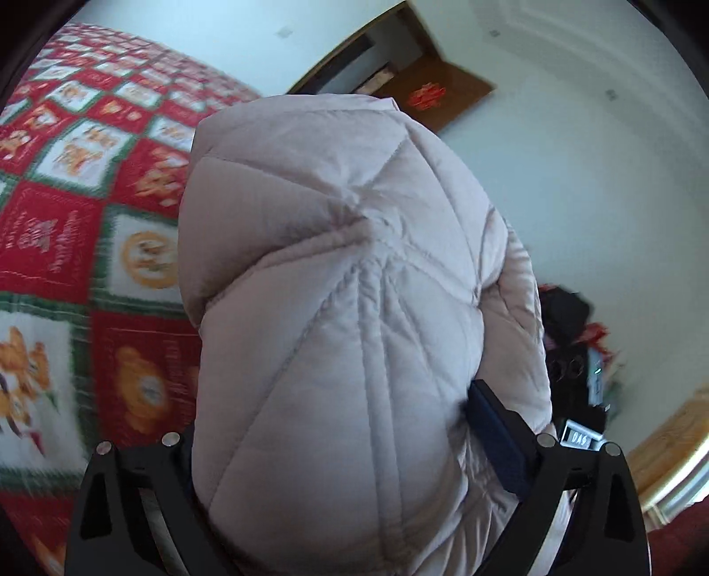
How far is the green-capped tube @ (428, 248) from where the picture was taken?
I can't answer that: there isn't a green-capped tube in the photo.
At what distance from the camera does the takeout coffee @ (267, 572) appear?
No takeout coffee in view, so I can't say.
Find the quilted jacket and give the pixel.
(337, 284)
Is there a padded jacket in this image? Return a boolean.
true
